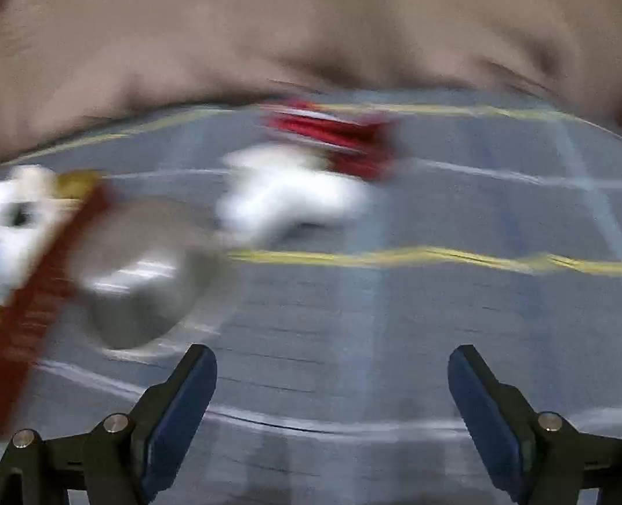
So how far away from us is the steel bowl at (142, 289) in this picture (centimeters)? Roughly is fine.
18 cm.
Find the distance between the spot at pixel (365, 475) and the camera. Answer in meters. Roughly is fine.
0.13 m.
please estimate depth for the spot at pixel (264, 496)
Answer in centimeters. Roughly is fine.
13 cm.
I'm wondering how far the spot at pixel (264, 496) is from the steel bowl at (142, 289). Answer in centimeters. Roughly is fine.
13 cm.
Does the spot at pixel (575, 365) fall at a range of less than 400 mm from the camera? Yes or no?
Yes.
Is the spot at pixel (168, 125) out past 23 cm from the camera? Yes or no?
Yes.
